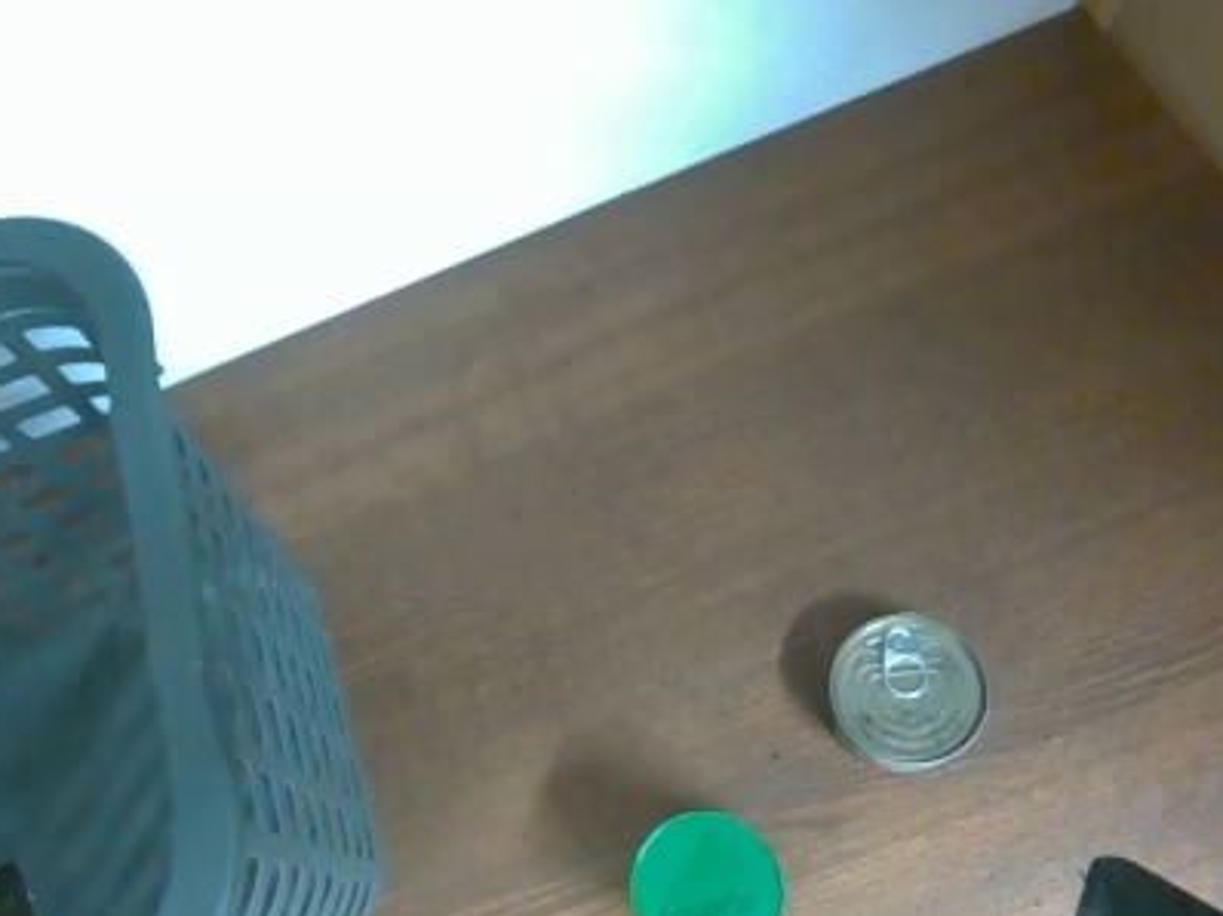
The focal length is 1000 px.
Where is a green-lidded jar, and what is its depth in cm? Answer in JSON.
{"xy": [711, 892], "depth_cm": 42.6}
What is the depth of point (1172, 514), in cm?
53.2
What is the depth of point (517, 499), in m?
0.602
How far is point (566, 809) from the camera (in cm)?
53.1
